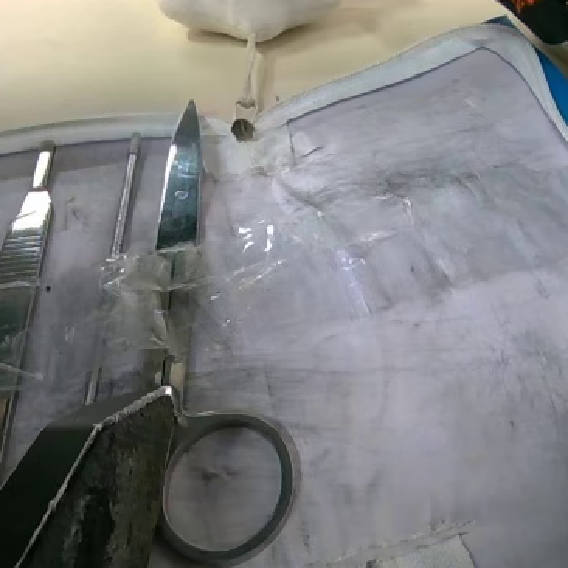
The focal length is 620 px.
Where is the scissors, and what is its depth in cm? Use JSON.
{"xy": [182, 176], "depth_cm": 14.5}
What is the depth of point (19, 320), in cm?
12.0
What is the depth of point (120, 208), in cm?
13.9
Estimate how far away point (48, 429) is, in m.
0.08
